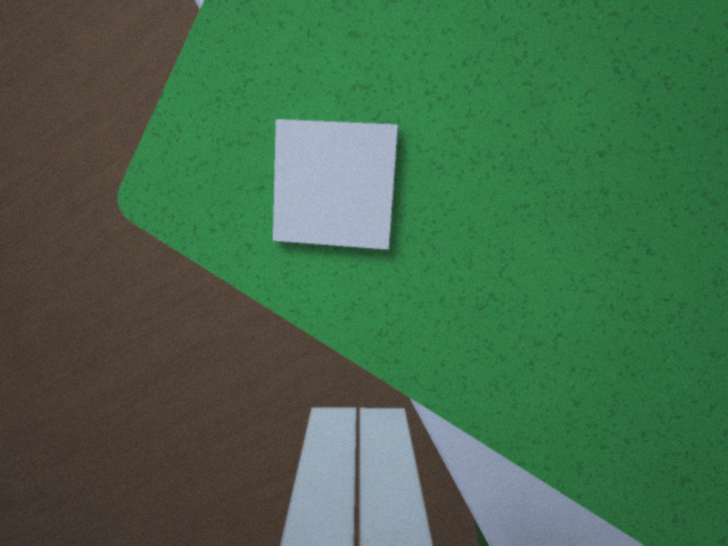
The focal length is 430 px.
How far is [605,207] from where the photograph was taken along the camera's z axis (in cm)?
17.9

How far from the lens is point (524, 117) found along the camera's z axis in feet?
0.580

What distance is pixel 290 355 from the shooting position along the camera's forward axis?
3.967ft

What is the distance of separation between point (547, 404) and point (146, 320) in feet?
4.199

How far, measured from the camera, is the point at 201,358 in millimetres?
1247

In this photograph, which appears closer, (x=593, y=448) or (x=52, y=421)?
(x=593, y=448)

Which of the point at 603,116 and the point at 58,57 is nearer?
the point at 603,116

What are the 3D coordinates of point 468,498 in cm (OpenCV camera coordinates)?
(5.1, 11.1, 20.9)

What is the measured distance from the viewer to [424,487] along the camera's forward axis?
1224mm

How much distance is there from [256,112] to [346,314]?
100mm

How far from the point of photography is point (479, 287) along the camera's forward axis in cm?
19.1

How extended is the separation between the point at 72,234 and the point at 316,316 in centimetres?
132.5

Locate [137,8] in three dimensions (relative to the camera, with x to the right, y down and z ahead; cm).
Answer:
(-58.8, -68.5, 110.2)

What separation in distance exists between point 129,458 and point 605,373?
152.4 cm

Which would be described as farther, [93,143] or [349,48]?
[93,143]

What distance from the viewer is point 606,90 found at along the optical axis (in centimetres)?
17.1

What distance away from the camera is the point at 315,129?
183mm
